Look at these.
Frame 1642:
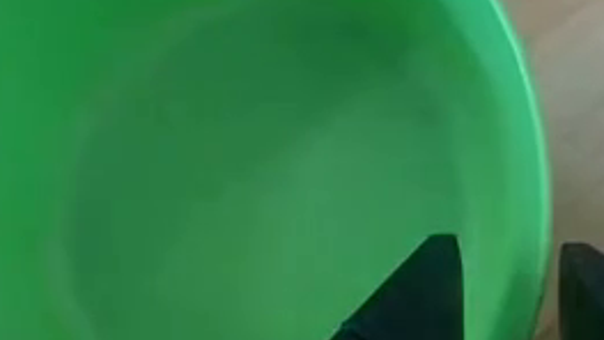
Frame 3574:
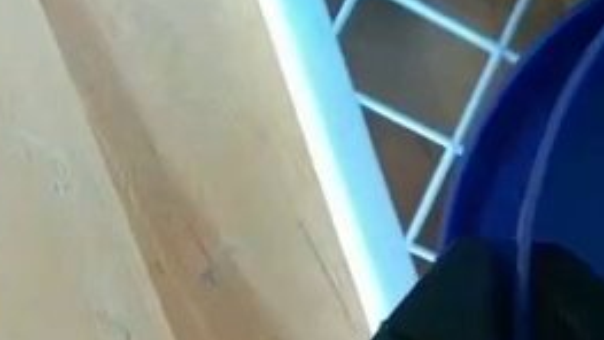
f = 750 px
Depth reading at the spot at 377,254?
~17.0 cm
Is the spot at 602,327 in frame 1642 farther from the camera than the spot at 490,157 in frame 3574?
no
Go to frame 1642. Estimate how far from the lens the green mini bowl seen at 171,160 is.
~16.0 cm
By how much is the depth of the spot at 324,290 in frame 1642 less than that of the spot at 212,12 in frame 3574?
2.8 cm
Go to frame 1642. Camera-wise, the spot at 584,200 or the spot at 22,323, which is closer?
the spot at 584,200
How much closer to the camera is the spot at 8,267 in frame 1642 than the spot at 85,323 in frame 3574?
2.3 cm
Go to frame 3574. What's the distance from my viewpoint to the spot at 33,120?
~17.7 cm
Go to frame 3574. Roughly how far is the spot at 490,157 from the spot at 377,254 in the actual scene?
~5.4 cm
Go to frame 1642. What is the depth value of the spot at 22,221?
~15.8 cm
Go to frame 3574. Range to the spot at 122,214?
~17.9 cm
